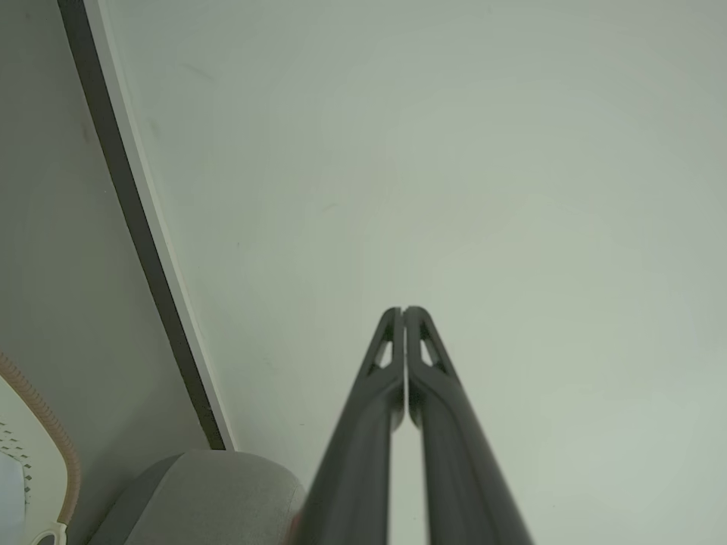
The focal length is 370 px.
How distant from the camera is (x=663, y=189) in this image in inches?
22.32

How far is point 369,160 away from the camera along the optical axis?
2.006 ft

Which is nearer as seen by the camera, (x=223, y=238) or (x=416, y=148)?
(x=416, y=148)

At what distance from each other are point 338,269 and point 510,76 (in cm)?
42.2

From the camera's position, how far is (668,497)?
89.5 cm

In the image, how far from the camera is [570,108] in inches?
21.17

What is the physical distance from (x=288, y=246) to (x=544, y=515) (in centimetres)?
103.8

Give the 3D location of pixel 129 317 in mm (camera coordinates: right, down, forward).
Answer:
(-432, 84, 709)

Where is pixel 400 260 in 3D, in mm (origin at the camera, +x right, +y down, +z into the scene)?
(69, -22, 682)

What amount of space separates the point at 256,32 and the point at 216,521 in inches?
29.38

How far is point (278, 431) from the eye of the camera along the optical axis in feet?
3.030

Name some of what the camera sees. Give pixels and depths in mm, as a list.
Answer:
- basket [2, 409]: 380 mm

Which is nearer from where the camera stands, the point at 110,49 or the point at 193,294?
the point at 110,49

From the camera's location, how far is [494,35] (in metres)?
0.513

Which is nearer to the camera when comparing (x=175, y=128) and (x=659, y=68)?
(x=659, y=68)

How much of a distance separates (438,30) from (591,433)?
0.908 m

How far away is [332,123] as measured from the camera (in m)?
0.592

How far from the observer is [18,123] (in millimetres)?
508
